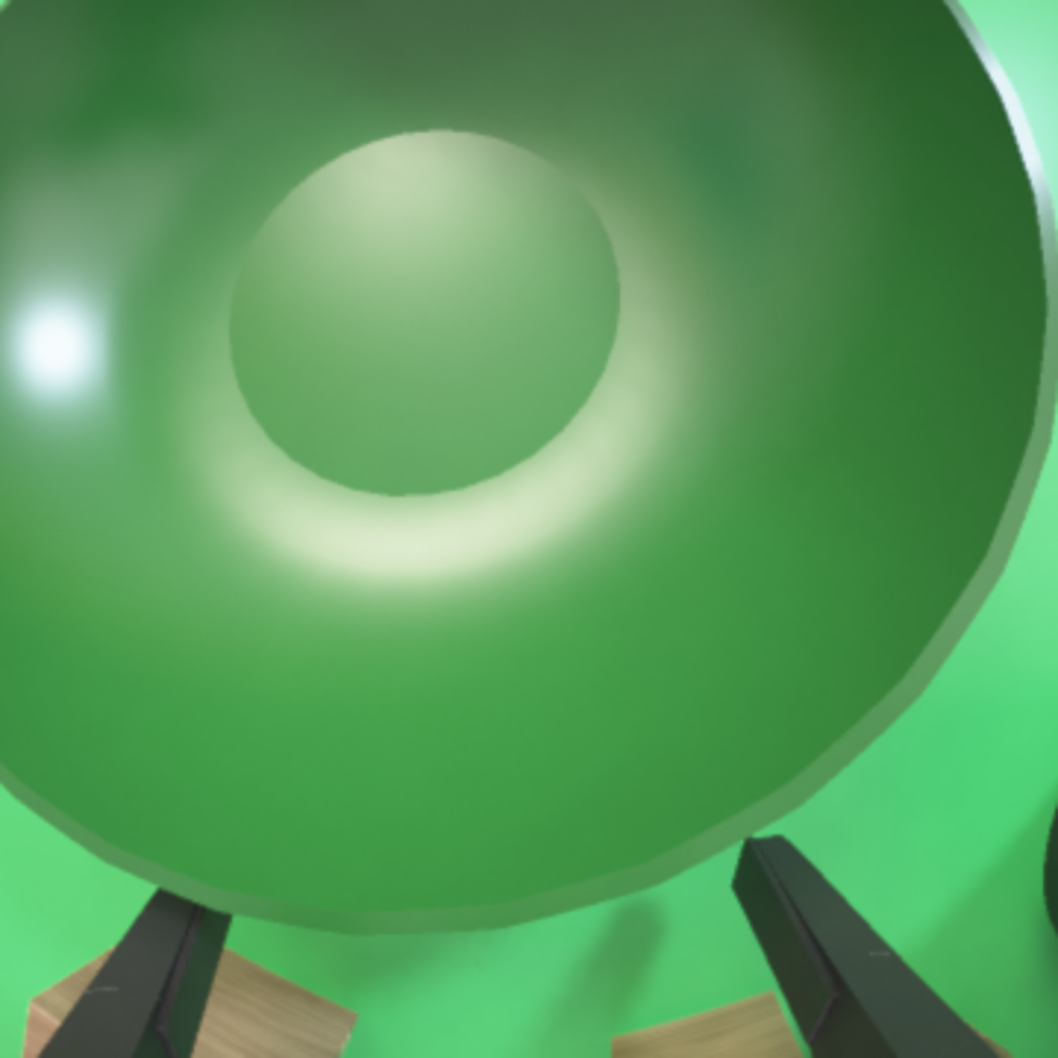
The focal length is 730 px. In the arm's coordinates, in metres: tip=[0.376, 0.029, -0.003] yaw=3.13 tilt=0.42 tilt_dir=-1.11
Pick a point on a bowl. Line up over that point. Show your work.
Bowl: at (445, 427)
Where the gripper would land: (509, 830)
Error right in the image: about -0.011 m
Error up in the image: about 0.075 m
Image right, in the arm's axes = (cos(yaw), sin(yaw)) = (cos(3.13), sin(3.13)) = (-1.000, 0.012)
Image up, in the arm's axes = (-sin(yaw), cos(yaw)) = (-0.012, -1.000)
Move = error right * image right + error up * image up = -0.011 * (-1.000, 0.012) + 0.075 * (-0.012, -1.000) = (0.010, -0.075) m
Target = tip + move = (0.376, 0.029) + (0.010, -0.075) = (0.386, -0.046) m
Length of the move = sqrt(0.010^2 + (-0.075)^2) = 0.076 m
Lined up before the move (within 0.02 m)? 0.076 >= 0.02, so no
